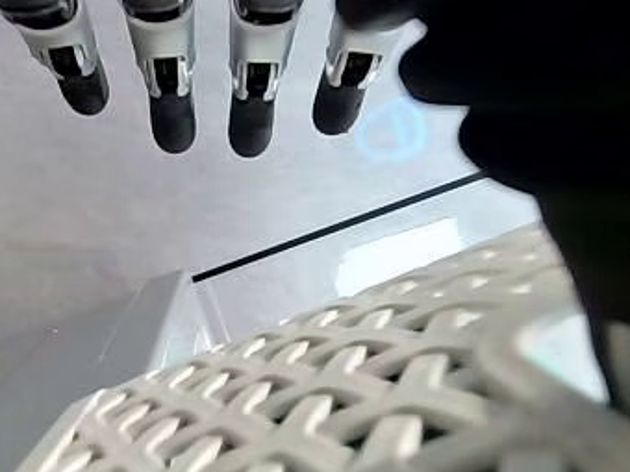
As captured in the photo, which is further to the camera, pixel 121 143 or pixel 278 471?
pixel 121 143

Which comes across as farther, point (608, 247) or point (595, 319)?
point (595, 319)

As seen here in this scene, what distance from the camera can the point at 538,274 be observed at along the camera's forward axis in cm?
16.3

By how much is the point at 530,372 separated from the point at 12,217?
379mm

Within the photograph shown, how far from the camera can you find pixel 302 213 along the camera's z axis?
437mm

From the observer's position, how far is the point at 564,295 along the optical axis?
14.4 centimetres

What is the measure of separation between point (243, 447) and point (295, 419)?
13 millimetres

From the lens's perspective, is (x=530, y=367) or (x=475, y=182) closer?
(x=530, y=367)

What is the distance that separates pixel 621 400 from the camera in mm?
86

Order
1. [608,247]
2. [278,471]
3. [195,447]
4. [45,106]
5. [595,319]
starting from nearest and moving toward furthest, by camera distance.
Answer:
[608,247], [595,319], [278,471], [195,447], [45,106]

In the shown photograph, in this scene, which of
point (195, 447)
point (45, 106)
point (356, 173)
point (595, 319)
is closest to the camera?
point (595, 319)

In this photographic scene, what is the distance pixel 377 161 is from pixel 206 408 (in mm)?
320

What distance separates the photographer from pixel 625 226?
0.056 metres

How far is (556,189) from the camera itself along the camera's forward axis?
0.061 metres

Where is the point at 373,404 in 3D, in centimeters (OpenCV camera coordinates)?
(1.1, 3.4, 11.8)

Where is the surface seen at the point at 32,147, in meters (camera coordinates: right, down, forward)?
(-0.200, -0.063, 0.382)

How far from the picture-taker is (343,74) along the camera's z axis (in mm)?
170

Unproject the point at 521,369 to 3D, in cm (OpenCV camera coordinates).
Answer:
(3.6, 2.4, 11.1)

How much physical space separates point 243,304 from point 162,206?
9.9 centimetres

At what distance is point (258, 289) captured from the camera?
0.440 meters

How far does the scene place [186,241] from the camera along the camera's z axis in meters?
0.420

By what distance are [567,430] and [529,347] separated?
0.105ft

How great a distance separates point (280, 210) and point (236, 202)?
0.034 m
